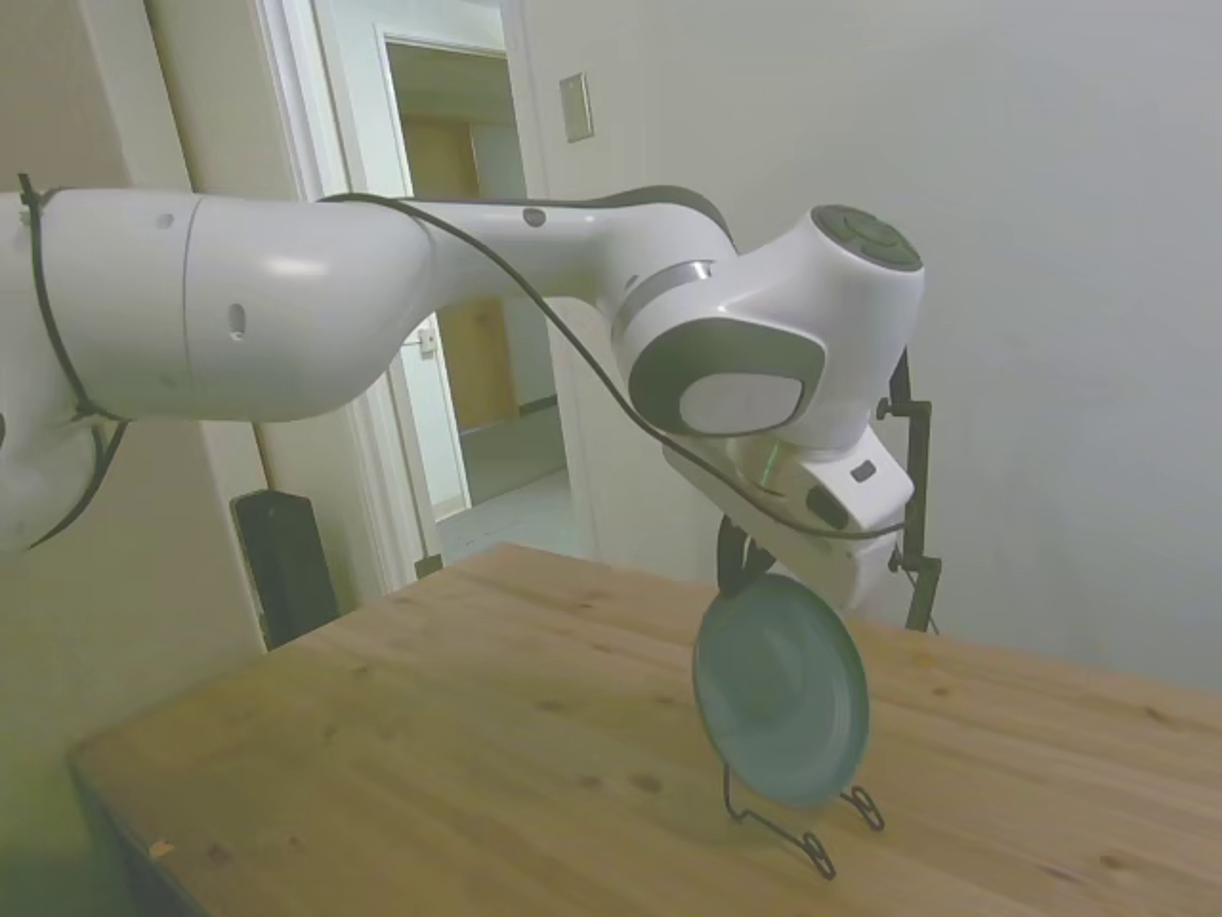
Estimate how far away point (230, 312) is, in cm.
32.0
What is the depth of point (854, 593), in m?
0.511
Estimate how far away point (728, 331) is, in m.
0.392
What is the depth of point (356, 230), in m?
0.360
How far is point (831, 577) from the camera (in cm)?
52.6
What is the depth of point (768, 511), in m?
0.549
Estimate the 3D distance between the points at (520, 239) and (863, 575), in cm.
31.0
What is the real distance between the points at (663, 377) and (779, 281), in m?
0.080
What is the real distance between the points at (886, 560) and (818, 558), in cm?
4.6
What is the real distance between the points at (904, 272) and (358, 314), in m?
0.280
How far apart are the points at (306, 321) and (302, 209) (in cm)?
6.2
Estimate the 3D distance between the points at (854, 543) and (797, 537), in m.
0.056
